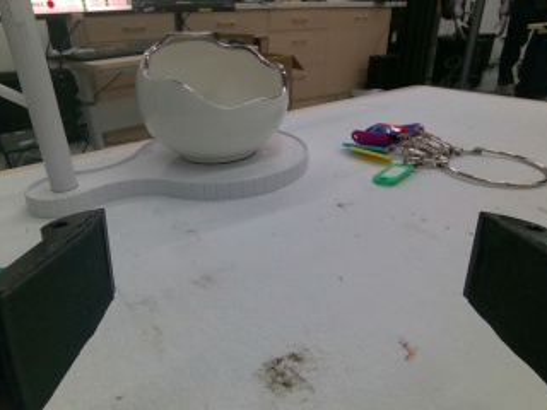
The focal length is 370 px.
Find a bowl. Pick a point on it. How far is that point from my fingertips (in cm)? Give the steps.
Where the fingertips would meet: at (283, 229), depth ≈ 11.4 cm
Bowl: at (212, 89), depth ≈ 37.9 cm
Ahead = object depth − fingertip depth = 37.9 − 11.4 = 26.5 cm
Right of the fingertips ≈ -4.9 cm
Down from the fingertips ≈ -12.6 cm
Distance = √(ahead² + right² + down²) = √(26.5² + (-4.9)² + (-12.6)²) = 29.7 cm
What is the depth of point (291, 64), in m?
2.328
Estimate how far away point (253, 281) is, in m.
0.209
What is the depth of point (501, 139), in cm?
41.7
